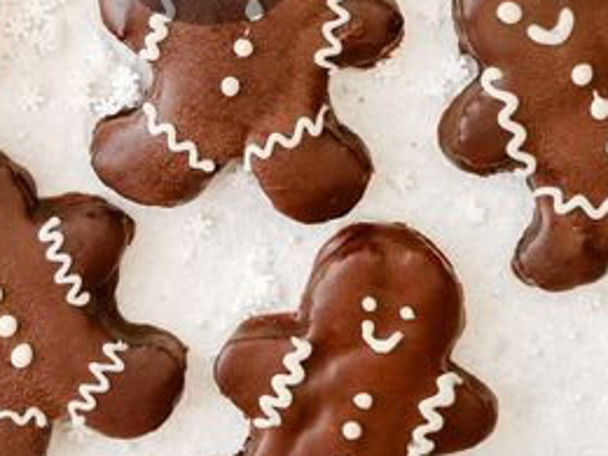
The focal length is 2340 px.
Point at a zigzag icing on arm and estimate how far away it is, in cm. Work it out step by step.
Pixel: (508, 118)
Edge pixels: (489, 66), (529, 174)
Apparent size = √((529 − 489)² + (174 − 66)²) = 115 px
Actual size ≈ 2.7 cm
Depth = focal length × actual size ÷ apparent size = 2340 × 2.7 ÷ 115 = 54.9 cm
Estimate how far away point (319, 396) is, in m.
0.564
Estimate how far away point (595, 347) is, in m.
0.578
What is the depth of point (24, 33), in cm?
57.9
